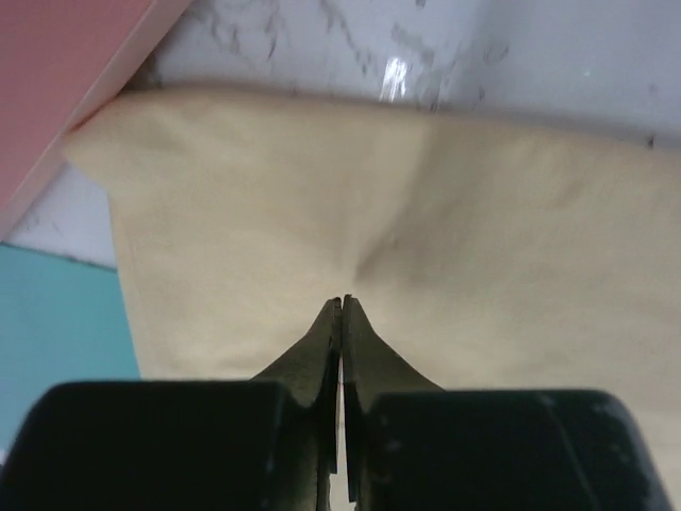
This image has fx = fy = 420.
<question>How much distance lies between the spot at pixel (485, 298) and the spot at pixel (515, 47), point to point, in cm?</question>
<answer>That's roughly 8.2 cm.</answer>
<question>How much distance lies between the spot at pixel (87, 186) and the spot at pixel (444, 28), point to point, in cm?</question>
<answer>That's roughly 16.8 cm.</answer>
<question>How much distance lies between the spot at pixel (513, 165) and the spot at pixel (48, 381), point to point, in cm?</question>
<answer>That's roughly 33.6 cm.</answer>
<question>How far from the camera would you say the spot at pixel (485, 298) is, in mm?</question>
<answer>Roughly 152 mm.</answer>
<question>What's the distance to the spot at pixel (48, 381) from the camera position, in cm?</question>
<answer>Around 29.6 cm.</answer>
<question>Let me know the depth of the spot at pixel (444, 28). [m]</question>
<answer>Around 0.118 m.</answer>
